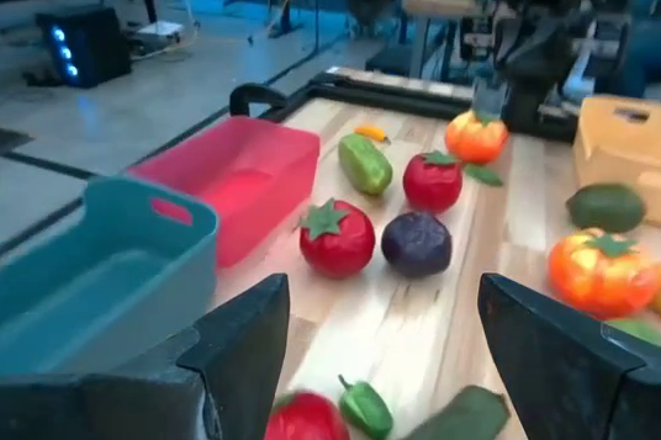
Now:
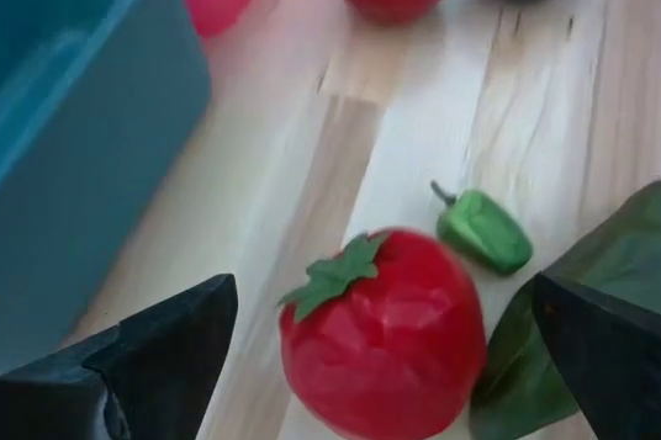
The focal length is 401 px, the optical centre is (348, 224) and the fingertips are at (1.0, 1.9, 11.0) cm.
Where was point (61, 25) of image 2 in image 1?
[131, 245]
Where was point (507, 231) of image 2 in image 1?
[377, 408]
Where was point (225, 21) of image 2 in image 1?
[234, 260]
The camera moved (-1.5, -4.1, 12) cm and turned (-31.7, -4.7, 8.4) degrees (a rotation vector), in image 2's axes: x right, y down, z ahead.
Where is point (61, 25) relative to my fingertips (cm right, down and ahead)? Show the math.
Match in image 1: (131, 245)
Lens distortion: small
With the camera's turn undone = (131, 245) rotated by (31.7, 4.7, -8.4) degrees = (140, 44)
Shift in x = 140 - 61 = 79 px
Pixels from centre = 140 - 348 = -208 px
Depth = (focal length * move right - pixels from centre * move ahead) / shift = (401 * (-1.5) - (-208) * 12) / 79 = (-601.5 - (-2496)) / 79 = 1894.5 / 79 = 24.0 cm
Right of the camera ~ -17.4 cm
Down from the camera ~ -12.1 cm
Offset = (right, down, depth) - fingertips = (-17.4, -12.1, 24.0) - (1.0, 1.9, 11.0) = (-18.4, -14.0, 13.0) cm
Between the fingers? no
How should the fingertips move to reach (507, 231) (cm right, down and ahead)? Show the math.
Match in image 1: (377, 408)
Lens distortion: small
With the camera's turn undone = (377, 408) rotated by (31.7, 4.7, -8.4) degrees = (416, 168)
Shift in x = 416 - 507 = -91 px
Pixels from centre = 416 - 348 = 68 px
Depth = (focal length * move right - pixels from centre * move ahead) / shift = (401 * (-1.5) - 68 * 12) / (-91) = (-601.5 - 816) / (-91) = -1417.5 / (-91) = 15.6 cm
Right of the camera = (x - centre x) * depth / focal length = (507 - 348) * 15.6 / 401 = 6.2 cm
Down from the camera = (y - centre y) * depth / focal length = (231 - 224) * 15.6 / 401 = 0.3 cm
Offset = (right, down, depth) - fingertips = (6.2, 0.3, 15.6) - (1.0, 1.9, 11.0) = (5.2, -1.6, 4.6) cm
Between the fingers? no
